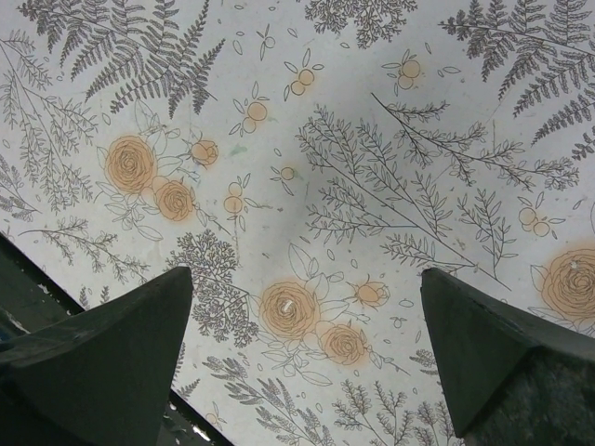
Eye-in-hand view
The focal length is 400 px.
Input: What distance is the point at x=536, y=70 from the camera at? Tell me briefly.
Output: The point at x=536, y=70 is at a depth of 0.213 meters.
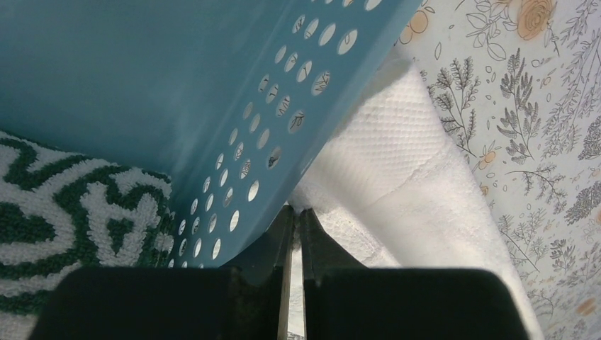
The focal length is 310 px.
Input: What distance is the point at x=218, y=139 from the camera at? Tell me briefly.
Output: The point at x=218, y=139 is at a depth of 0.164 meters.
